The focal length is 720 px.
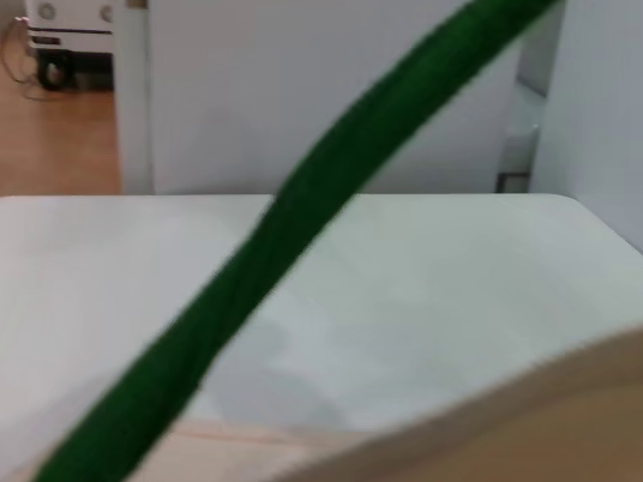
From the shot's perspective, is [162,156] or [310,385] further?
[162,156]

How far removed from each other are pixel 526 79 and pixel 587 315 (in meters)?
0.416

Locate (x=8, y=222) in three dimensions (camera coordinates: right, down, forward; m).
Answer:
(-0.282, -0.016, 0.672)

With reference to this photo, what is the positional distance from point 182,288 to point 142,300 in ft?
0.112

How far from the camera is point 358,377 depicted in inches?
18.89

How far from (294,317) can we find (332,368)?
70mm

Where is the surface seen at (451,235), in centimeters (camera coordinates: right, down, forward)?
(12.5, -0.5, 69.1)

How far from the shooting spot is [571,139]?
0.802m

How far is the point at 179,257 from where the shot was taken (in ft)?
2.049

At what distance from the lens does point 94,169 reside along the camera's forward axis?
976mm

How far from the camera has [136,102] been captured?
2.378 ft

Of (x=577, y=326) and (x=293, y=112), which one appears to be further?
(x=293, y=112)

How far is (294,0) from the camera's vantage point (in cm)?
70.5

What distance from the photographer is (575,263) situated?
65.0 centimetres

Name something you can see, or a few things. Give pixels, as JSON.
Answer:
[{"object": "green handle", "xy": [298, 222]}]

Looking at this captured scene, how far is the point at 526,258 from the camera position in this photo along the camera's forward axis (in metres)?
0.653

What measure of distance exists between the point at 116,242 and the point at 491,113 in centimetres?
42.5
